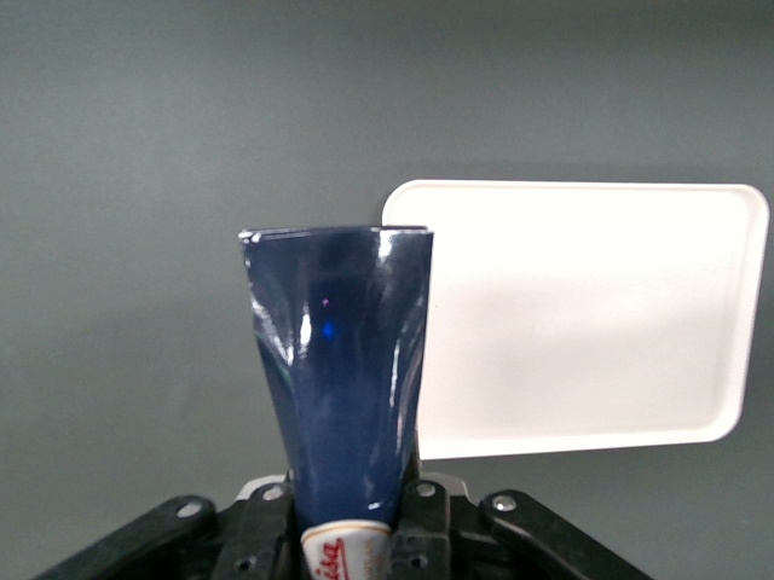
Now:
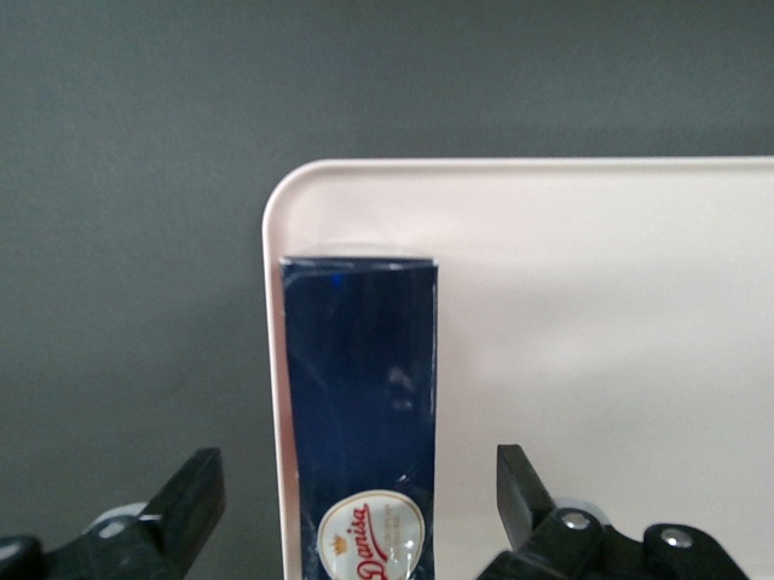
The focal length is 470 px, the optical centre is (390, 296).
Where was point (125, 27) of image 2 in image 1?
[305, 98]
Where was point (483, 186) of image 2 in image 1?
[504, 193]
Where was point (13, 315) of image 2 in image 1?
[234, 262]
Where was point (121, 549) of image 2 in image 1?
on the gripper
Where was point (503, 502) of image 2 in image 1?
on the gripper
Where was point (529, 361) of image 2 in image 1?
[526, 297]
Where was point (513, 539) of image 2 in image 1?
on the gripper
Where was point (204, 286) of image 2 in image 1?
hidden
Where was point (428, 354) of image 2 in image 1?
moved
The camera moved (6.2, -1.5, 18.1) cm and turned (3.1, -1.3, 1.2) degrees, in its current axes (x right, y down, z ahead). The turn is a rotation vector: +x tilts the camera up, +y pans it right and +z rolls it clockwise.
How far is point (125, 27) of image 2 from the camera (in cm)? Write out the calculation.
In image 1: (305, 98)
Lens distortion: small
Without the rotation = (305, 98) rotated by (-3.1, 1.3, -1.2) degrees = (314, 130)
Disparity in x = 314 − 125 = 189 px
Pixels from centre = 314 − 390 = -76 px
Depth = (focal length × move right − pixels from centre × move ahead) ÷ disparity = (470 × 6.2 − (-76) × 18.1) ÷ 189 = (2914 − (-1375.6)) ÷ 189 = 4289.6 ÷ 189 = 22.7 cm
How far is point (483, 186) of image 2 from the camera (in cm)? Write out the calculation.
In image 1: (504, 193)
Lens distortion: small
Without the rotation = (504, 193) rotated by (-3.1, 1.3, -1.2) degrees = (512, 216)
Disparity in y = 216 − 186 = 30 px
Pixels from centre = 216 − 296 = -80 px
Depth = (focal length × move down − pixels from centre × move ahead) ÷ disparity = (470 × (-1.5) − (-80) × 18.1) ÷ 30 = (-705 − (-1448)) ÷ 30 = 743 ÷ 30 = 24.8 cm
